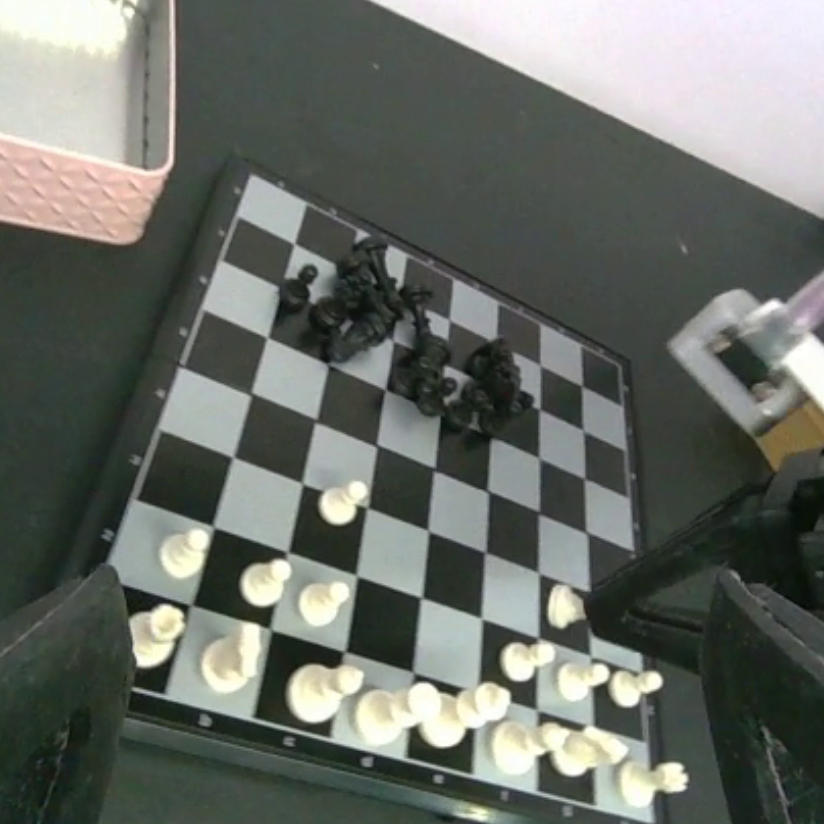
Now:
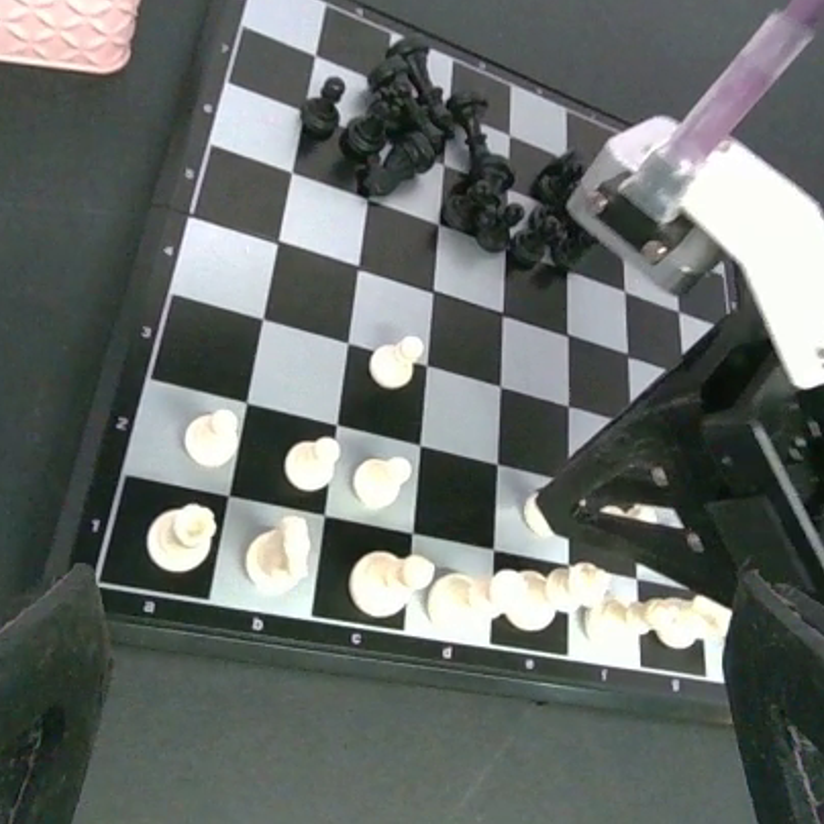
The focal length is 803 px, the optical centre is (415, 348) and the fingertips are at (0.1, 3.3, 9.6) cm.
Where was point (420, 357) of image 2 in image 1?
[362, 500]
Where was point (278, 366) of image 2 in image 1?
[242, 497]
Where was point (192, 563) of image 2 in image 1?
[156, 660]
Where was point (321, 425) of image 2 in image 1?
[274, 551]
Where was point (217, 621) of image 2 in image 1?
[169, 714]
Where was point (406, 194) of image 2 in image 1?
[361, 363]
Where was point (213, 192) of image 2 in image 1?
[201, 349]
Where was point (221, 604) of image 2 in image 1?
[175, 700]
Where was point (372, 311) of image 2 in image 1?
[324, 457]
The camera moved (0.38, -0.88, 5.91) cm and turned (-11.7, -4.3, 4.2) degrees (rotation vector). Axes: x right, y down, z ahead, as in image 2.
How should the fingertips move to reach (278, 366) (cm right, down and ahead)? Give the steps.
Same point in image 1: (242, 497)
Lens distortion: small
With the camera's turn undone = (242, 497) rotated by (11.7, 4.3, -4.2) degrees = (312, 340)
Disparity in x = 312 - 278 = 34 px
Pixels from centre = 312 - 415 = -103 px
Depth = (focal length * move right - pixels from centre * move ahead) / disparity = (803 * 0.38 - (-103) * 5.91) / 34 = (305.14 - (-608.73)) / 34 = 913.87 / 34 = 26.9 cm
Right of the camera = (x - centre x) * depth / focal length = (278 - 415) * 26.9 / 803 = -4.6 cm
Down from the camera = (y - centre y) * depth / focal length = (366 - 348) * 26.9 / 803 = 0.6 cm
From the fingertips = (right, down, depth) - fingertips = (-4.6, 0.6, 26.9) - (0.1, 3.3, 9.6) = (-4.7, -2.7, 17.3) cm
If I closed now, would that point be between the fingertips? no
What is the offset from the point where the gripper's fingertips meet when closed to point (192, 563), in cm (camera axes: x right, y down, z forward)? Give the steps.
Same point in image 1: (156, 660)
Lens distortion: small
With the camera's turn undone = (156, 660) rotated by (11.7, 4.3, -4.2) degrees = (250, 493)
Disparity in y = 493 - 563 = -70 px
Pixels from centre = 493 - 348 = 145 px
Depth = (focal length * move down - pixels from centre * move ahead) / disparity = (803 * (-0.88) - 145 * 5.91) / (-70) = (-706.64 - 856.95) / (-70) = -1563.59 / (-70) = 22.3 cm
Right of the camera = (x - centre x) * depth / focal length = (192 - 415) * 22.3 / 803 = -6.2 cm
Down from the camera = (y - centre y) * depth / focal length = (563 - 348) * 22.3 / 803 = 6.0 cm
From the fingertips = (right, down, depth) - fingertips = (-6.2, 6.0, 22.3) - (0.1, 3.3, 9.6) = (-6.3, 2.7, 12.7) cm
If I closed now, would that point be between the fingertips? no
